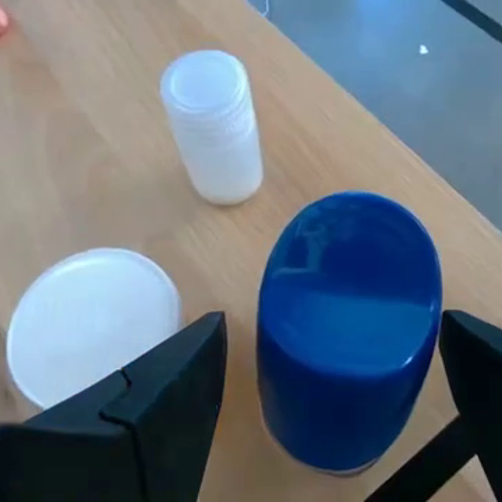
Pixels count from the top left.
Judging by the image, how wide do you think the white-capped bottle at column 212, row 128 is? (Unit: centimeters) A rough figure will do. 3 cm
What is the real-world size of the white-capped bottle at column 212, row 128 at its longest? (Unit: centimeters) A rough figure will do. 6 cm
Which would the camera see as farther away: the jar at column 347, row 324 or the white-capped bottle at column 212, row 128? the white-capped bottle
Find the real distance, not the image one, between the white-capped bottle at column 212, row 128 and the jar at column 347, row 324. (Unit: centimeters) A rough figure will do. 10 cm
